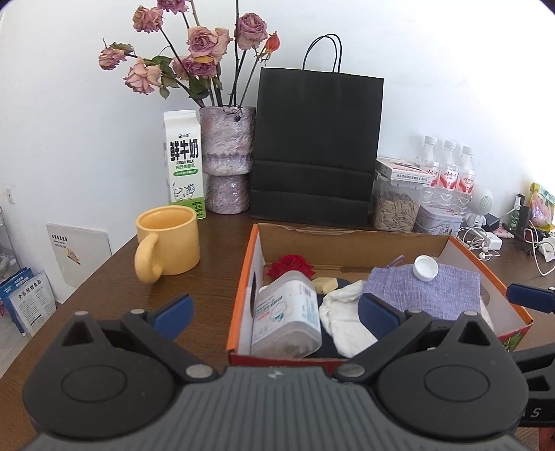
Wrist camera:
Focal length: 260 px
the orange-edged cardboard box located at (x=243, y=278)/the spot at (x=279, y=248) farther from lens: the spot at (x=279, y=248)
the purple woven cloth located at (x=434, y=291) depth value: 22.5 cm
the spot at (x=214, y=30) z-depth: 34.1 cm
